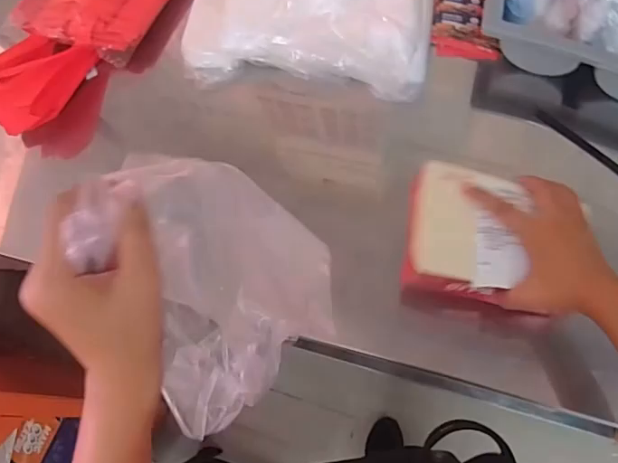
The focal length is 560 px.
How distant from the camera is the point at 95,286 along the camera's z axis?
268mm

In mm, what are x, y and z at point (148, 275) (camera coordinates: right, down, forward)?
(-81, 21, 274)

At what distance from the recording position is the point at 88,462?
30.7 cm

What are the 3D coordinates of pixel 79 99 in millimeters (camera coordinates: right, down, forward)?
(-327, -205, 757)

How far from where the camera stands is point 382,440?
1.267 metres

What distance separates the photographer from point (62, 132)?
78.0cm

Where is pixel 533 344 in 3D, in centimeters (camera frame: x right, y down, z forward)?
(26.9, 12.4, 61.9)

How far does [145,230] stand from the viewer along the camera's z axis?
10.78 inches

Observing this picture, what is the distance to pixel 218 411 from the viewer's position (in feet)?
1.276

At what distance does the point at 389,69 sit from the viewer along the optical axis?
0.614 metres

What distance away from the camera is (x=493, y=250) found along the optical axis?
0.483 meters

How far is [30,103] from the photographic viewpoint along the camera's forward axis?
0.695 meters

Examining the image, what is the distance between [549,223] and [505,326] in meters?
0.176
